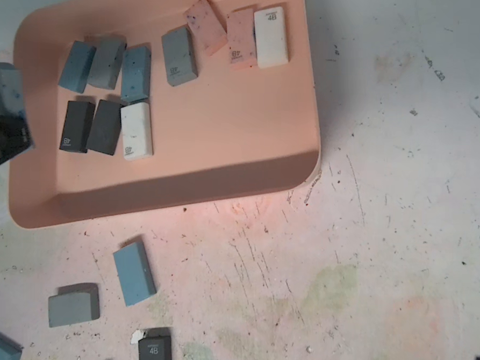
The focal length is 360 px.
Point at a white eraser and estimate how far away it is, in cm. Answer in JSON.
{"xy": [272, 42], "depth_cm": 30.6}
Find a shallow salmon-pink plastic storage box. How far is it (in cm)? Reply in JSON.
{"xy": [236, 127], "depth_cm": 31.2}
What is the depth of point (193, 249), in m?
0.306
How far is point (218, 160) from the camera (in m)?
0.311
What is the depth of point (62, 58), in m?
0.369
